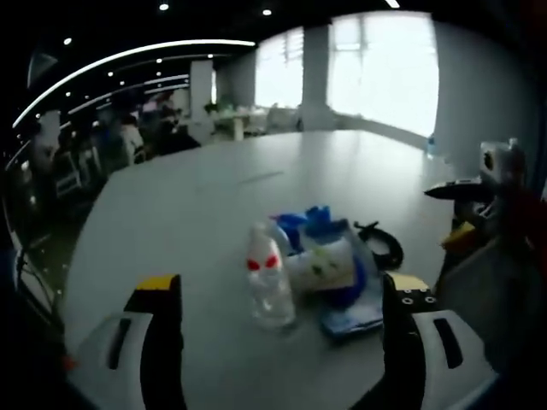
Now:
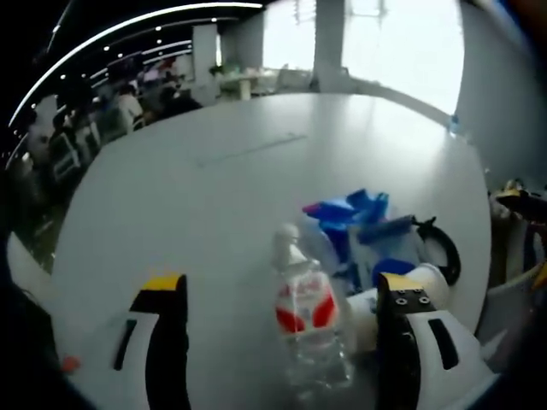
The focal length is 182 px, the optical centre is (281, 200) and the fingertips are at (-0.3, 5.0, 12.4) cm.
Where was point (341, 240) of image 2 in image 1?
[294, 235]
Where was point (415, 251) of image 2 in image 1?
[350, 242]
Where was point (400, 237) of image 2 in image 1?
[338, 234]
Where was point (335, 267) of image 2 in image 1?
[289, 252]
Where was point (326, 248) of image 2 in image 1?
[283, 241]
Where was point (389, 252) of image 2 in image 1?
[329, 243]
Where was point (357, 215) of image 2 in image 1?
[308, 221]
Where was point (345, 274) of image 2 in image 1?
[294, 253]
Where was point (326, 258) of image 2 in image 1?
[284, 248]
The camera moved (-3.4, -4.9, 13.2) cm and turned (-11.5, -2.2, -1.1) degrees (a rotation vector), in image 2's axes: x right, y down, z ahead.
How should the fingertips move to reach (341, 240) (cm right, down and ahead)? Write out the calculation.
In image 1: (294, 235)
Lens distortion: small
With the camera's turn undone = (294, 235) rotated by (11.5, 2.2, 1.1) degrees = (300, 198)
Disparity in y = 198 - 240 = -42 px
Pixels from centre = 198 - 200 = -2 px
Depth = (focal length * move down - pixels from centre * move ahead) / disparity = (182 * (-4.9) - (-2) * 13.2) / (-42) = (-891.8 - (-26.4)) / (-42) = -865.4 / (-42) = 20.6 cm
Right of the camera ~ 7.2 cm
Down from the camera ~ 4.8 cm
From the fingertips = (right, down, depth) - fingertips = (7.2, 4.8, 20.6) - (-0.3, 5.0, 12.4) = (7.5, -0.2, 8.2) cm
Would the fingertips close on that exact spot? no
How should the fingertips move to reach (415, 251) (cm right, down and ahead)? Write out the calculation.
In image 1: (350, 242)
Lens distortion: too large to triangulate
Depth ~ 18.0 cm
Right of the camera ~ 17.4 cm
Down from the camera ~ 6.6 cm
From the fingertips = (right, down, depth) - fingertips = (17.4, 6.6, 18.0) - (-0.3, 5.0, 12.4) = (17.7, 1.6, 5.6) cm
Would the fingertips close on that exact spot? no
